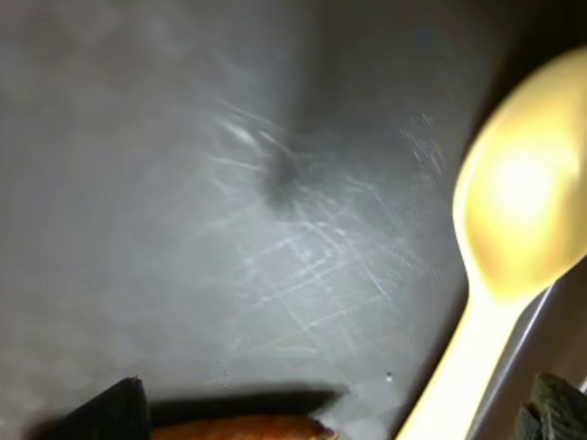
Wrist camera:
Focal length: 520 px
how far is the yellow spoon off the gripper centerline, left or right? (in millimetres) Reply in plain English. Answer: Probably 45 mm to the right.
How much does the wrist need to advance for the fingertips to be even with the yellow spoon? (in millimetres) Reply in plain English. Answer: Still 30 mm.
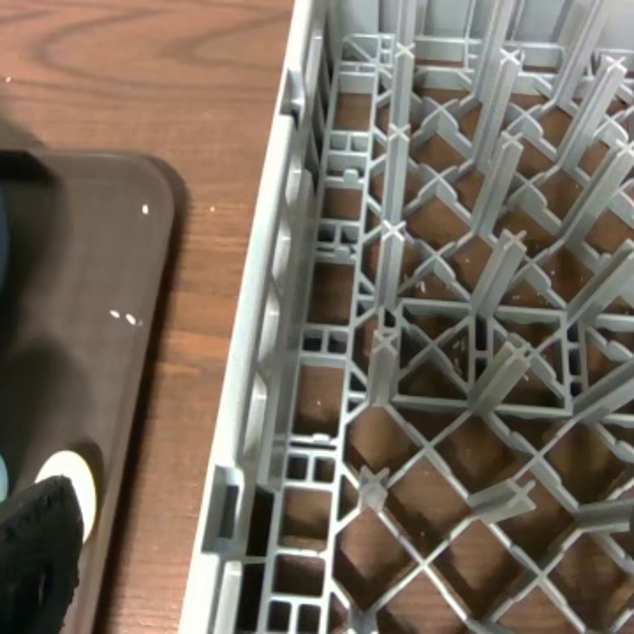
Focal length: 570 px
how far is the dark brown tray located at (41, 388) off the gripper centerline, left or right? (in millimetres) Reply in plain English. Answer: Probably 173 mm to the left.
How much does the wrist need to advance for the fingertips to be even with the dark brown tray? (in millimetres) Reply in plain English. Answer: Still 197 mm.
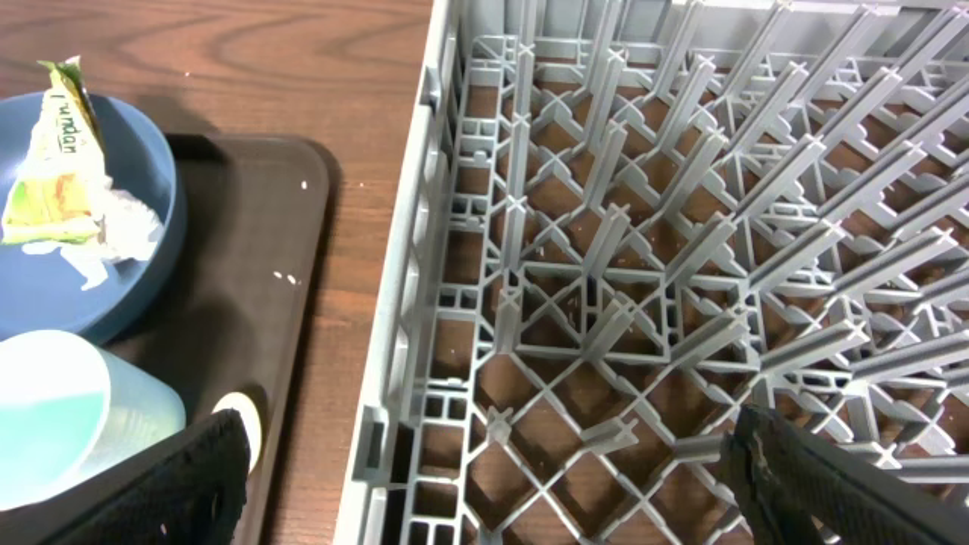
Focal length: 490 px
how far is the grey rack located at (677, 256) off the gripper centerline, left or right? (in millimetres) Reply in plain English. Answer: Probably 118 mm to the right.
How much does the wrist need to advance for the fingertips to be even with the dark brown tray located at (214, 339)? (in millimetres) Reply in plain English. Answer: Still 196 mm.
